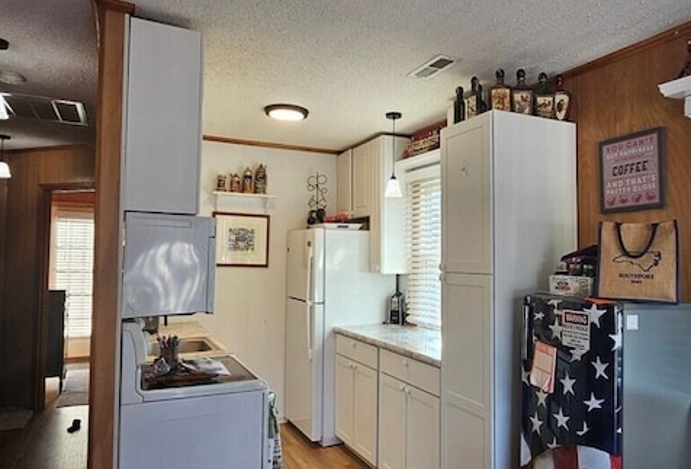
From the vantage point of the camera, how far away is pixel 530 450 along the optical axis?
86.4 inches

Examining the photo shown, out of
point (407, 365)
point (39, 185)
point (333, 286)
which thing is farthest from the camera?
point (39, 185)

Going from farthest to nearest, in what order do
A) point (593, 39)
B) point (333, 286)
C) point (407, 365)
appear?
point (333, 286) > point (407, 365) > point (593, 39)

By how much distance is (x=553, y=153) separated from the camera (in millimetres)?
2586

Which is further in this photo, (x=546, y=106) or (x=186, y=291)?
(x=546, y=106)

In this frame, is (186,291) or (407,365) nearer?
(186,291)

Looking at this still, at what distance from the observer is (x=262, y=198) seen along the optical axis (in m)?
4.48

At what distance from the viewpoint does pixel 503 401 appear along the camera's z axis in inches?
94.5

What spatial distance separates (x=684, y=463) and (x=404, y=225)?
8.17 feet

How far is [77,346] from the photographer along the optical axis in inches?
284

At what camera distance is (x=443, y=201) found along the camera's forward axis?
282cm

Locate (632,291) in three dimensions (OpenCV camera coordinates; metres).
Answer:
(1.12, 0.22, 2.00)

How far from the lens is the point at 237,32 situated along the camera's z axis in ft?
7.65

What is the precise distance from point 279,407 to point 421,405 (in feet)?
6.27

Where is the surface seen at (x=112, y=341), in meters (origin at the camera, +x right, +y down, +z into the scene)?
(-0.88, 0.41, 2.05)

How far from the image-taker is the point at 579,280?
7.27ft

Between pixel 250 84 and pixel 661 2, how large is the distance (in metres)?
2.04

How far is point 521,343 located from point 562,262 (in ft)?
1.38

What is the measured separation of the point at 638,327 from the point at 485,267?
2.38 ft

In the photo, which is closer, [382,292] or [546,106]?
[546,106]

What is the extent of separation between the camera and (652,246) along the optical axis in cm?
198

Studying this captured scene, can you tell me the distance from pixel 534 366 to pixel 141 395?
1.59 m

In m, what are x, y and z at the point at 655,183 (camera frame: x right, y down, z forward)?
(1.36, -0.22, 2.23)
